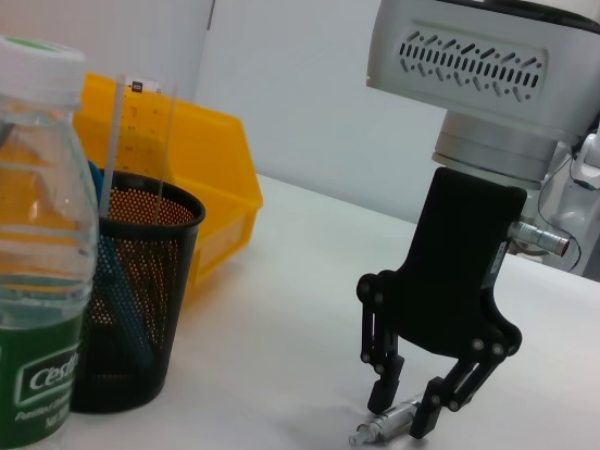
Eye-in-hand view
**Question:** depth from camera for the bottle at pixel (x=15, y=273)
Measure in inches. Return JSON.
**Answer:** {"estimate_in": 9.0}

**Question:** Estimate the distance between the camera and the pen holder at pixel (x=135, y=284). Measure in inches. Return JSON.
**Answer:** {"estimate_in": 12.3}

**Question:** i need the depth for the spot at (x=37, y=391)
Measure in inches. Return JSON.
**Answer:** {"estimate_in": 9.8}

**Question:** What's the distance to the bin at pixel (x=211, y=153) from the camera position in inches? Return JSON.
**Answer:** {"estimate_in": 20.6}

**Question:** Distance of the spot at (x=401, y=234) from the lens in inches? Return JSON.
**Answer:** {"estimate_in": 30.1}

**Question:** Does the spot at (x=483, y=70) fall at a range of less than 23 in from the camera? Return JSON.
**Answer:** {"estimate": true}

